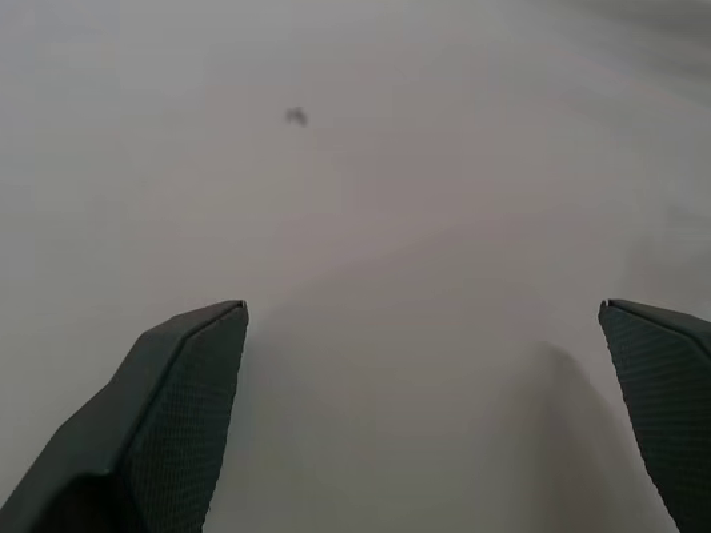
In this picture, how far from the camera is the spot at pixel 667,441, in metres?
0.074 metres
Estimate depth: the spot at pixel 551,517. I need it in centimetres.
8.2 centimetres
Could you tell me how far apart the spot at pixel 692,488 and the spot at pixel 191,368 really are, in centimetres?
7.0 centimetres
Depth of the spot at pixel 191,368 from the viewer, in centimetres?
7.3 centimetres
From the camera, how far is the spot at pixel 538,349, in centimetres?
10.5 centimetres
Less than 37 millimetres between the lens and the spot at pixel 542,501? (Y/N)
N
